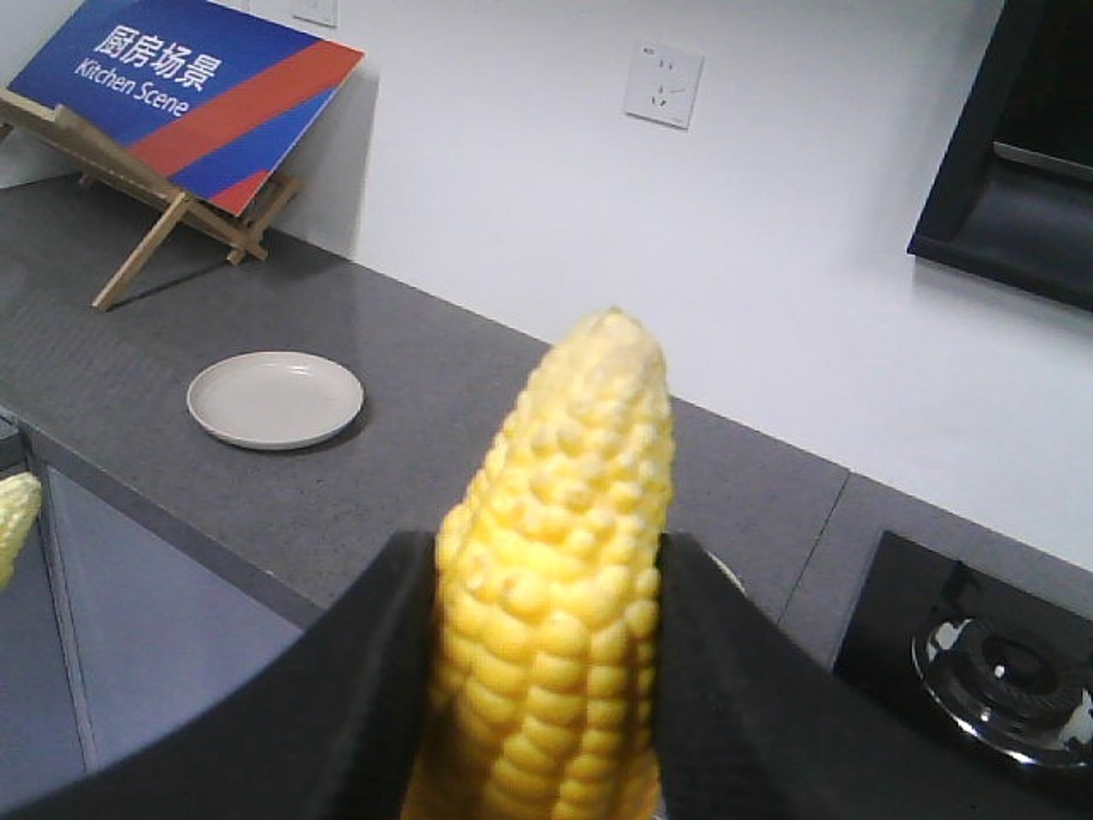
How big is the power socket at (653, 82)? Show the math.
Physical span ~ 8.8 cm
Endpoints: (629, 77), (696, 92)
Apparent span = sqrt((696 - 629)**2 + (92 - 77)**2) = 69 px
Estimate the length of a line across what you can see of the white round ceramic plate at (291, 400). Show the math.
Physical span ~ 19.8 cm
Endpoints: (187, 400), (362, 400)
Apparent span = 362 - 187 = 175 px
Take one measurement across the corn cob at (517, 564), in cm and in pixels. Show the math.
Physical span ~ 2.9 cm
Endpoints: (437, 561), (657, 571)
Apparent span = sqrt((657 - 437)**2 + (571 - 561)**2) = 220 px
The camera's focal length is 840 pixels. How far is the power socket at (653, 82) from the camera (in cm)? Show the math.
Distance = focal length * physical span / apparent span = 840 * 8.8 / 69 = 107.1 cm
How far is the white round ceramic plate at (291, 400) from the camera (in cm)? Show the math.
Distance = focal length * physical span / apparent span = 840 * 19.8 / 175 = 95.0 cm
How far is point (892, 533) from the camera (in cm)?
100.8
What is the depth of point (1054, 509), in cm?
101.0
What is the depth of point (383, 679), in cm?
7.9
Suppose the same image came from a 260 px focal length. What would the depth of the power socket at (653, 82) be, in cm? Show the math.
Distance = focal length * physical span / apparent span = 260 * 8.8 / 69 = 33.2 cm
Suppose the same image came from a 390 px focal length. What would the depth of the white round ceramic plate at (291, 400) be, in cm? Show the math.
Distance = focal length * physical span / apparent span = 390 * 19.8 / 175 = 44.1 cm
